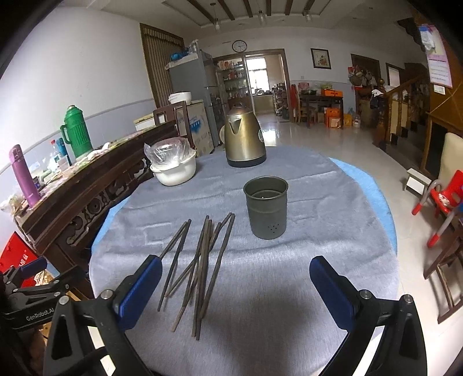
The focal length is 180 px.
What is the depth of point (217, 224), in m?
0.40
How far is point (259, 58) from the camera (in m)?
3.38
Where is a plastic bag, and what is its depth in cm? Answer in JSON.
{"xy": [170, 152], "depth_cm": 53.8}
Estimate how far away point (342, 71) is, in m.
2.85
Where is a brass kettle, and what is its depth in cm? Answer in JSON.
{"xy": [244, 139], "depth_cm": 57.5}
